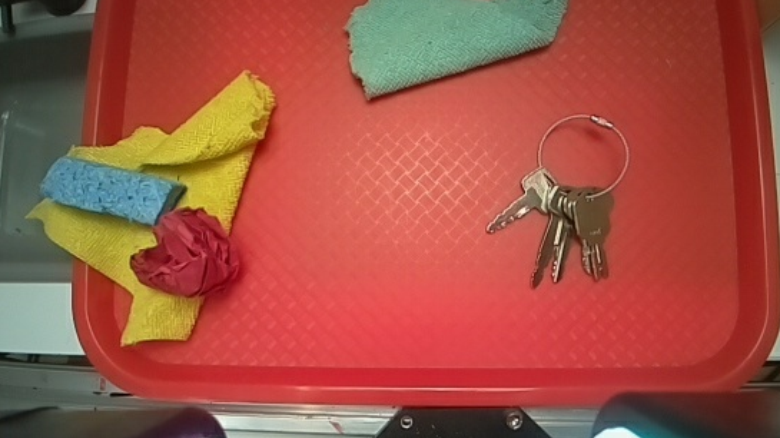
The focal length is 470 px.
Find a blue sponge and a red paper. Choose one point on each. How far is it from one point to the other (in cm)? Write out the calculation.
Blue sponge: at (110, 186), depth ~ 25.4 cm
Red paper: at (188, 252), depth ~ 23.8 cm
Offset in the image plane ~ 6.4 cm
Depth offset = 25.4 - 23.8 = 1.6 cm
Straight-line distance = sqrt(offset in the image plane**2 + depth offset**2) = sqrt(6.4**2 + 1.6**2) = 6.6 cm
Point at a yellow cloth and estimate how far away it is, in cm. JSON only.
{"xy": [215, 145], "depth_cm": 26.0}
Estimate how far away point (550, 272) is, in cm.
27.5
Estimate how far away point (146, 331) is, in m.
0.262
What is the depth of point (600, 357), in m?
0.272
